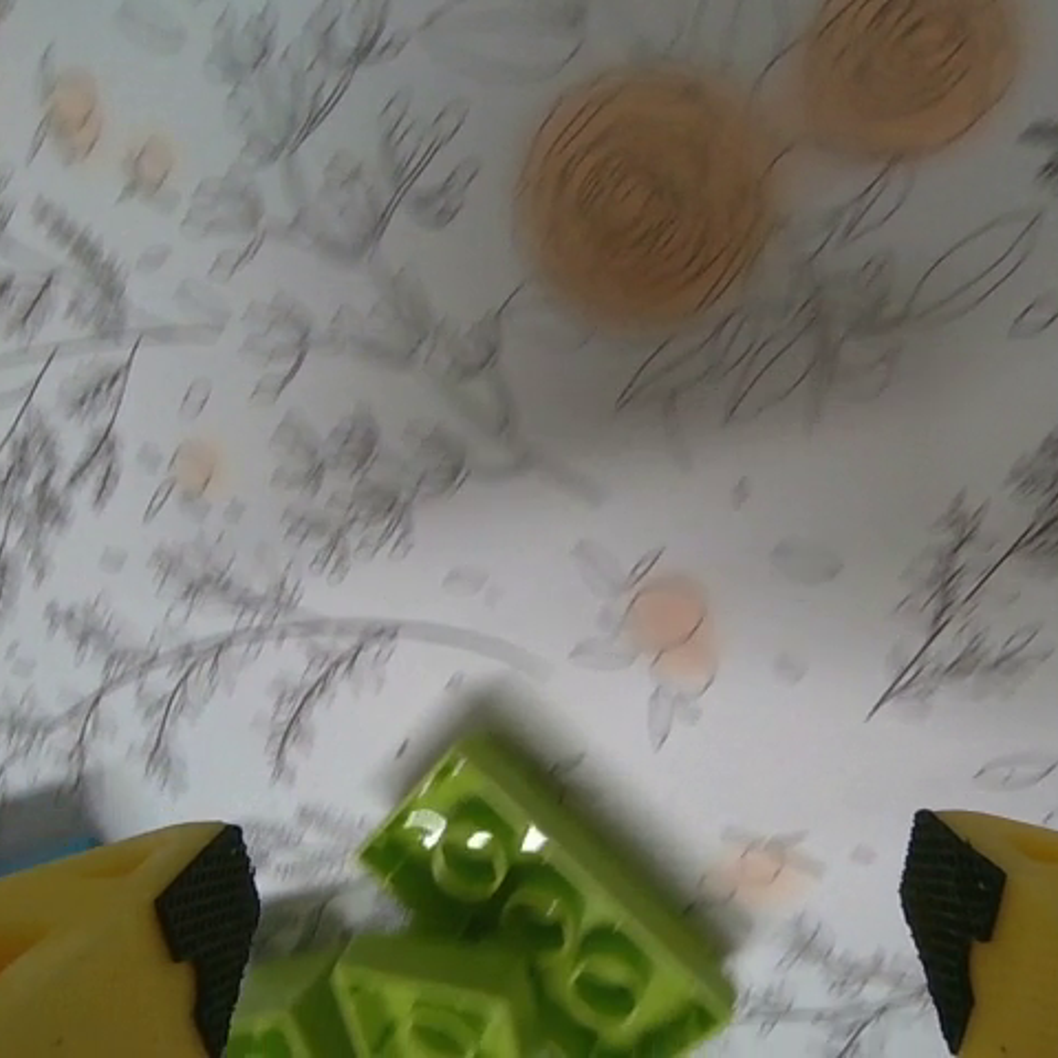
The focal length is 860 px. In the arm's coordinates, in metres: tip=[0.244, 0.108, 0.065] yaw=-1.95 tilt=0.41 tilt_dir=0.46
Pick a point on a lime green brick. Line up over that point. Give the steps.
Lime green brick: pixel (285, 1015)
Where the gripper would land: (673, 687)
Error right in the image ≈ -0.066 m
Error up in the image ≈ -0.061 m
Image right, in the arm's axes = (cos(yaw), sin(yaw)) = (cos(-1.95), sin(-1.95)) = (-0.370, -0.929)
Image up, in the arm's axes = (-sin(yaw), cos(yaw)) = (0.929, -0.370)
Move = error right × image right + error up × image up = -0.066 × (-0.370, -0.929) + (-0.061) × (0.929, -0.370) = (-0.032, 0.084) m
Target = tip + move = (0.244, 0.108) + (-0.032, 0.084) = (0.212, 0.192) m
Distance to move = √((-0.032)² + 0.084²) = 0.090 m
Lined up already (within 0.02 m)? 0.090 ≥ 0.02, so no
